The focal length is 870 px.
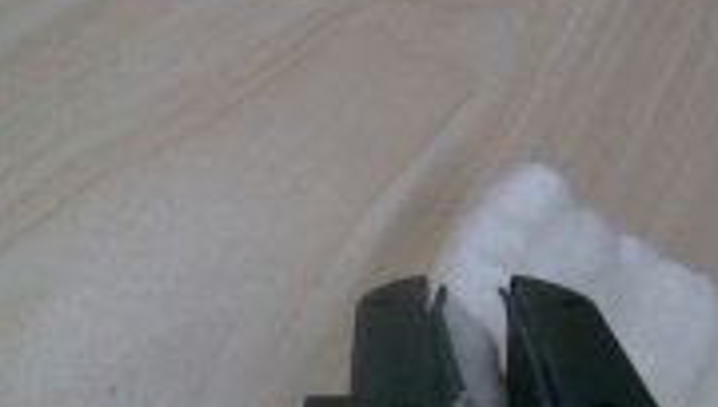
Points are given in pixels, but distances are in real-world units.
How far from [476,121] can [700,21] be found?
7.0cm

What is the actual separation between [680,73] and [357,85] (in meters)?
0.07

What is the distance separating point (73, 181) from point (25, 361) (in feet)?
0.10

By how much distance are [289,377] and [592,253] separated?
47 mm

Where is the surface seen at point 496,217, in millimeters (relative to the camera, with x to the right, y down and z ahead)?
(19, 2, 121)

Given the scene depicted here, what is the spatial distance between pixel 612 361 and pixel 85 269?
7.7 centimetres

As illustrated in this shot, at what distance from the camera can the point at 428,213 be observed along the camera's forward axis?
147 mm

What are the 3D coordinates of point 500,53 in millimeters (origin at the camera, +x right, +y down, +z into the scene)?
(28, -29, 173)

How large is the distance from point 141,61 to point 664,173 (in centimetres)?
9.9

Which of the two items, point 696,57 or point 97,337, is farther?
point 696,57

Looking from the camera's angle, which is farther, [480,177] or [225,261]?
[480,177]

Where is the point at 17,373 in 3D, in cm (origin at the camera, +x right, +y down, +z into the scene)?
(-4.5, 2.3, 11.4)

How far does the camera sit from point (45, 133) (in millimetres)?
135

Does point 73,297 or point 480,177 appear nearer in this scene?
point 73,297

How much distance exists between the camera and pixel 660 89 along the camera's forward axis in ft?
0.59

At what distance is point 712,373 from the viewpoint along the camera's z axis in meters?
0.12

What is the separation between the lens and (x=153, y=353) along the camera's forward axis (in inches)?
4.74

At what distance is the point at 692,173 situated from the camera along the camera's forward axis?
0.17m

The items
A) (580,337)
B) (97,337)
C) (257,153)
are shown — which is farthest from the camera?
(257,153)

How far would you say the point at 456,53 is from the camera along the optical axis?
16.9 centimetres

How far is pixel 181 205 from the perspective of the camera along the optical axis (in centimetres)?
13.5

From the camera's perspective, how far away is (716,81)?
0.19 metres

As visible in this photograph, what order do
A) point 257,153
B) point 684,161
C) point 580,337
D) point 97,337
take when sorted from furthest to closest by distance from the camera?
point 684,161 > point 257,153 > point 97,337 > point 580,337
